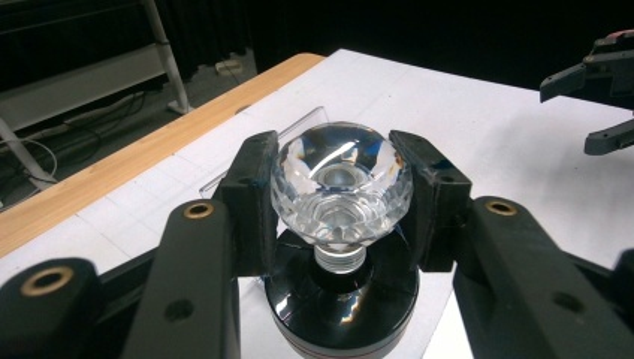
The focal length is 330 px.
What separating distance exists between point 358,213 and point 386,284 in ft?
0.120

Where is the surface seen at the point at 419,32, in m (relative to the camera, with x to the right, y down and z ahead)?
(0.288, -0.418, 0.914)

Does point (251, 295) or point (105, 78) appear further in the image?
point (105, 78)

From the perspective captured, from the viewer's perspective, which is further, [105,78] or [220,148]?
[105,78]

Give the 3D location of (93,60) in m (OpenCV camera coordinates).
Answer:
(-1.026, -0.547, 1.473)

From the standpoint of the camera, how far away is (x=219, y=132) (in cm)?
43.7

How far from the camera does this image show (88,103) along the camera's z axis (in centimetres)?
167.8

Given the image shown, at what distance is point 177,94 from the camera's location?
1.736 meters

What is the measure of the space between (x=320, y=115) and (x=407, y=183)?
21.4cm

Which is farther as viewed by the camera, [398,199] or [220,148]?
[220,148]

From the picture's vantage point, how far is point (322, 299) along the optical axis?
10.5 centimetres

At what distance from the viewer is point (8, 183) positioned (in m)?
1.405

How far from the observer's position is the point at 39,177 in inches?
56.09

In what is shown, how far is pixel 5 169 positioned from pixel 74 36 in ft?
2.117

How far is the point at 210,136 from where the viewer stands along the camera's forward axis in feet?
1.409

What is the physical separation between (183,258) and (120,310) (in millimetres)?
17

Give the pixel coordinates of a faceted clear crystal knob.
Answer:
(341, 183)

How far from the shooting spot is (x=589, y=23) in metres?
0.643
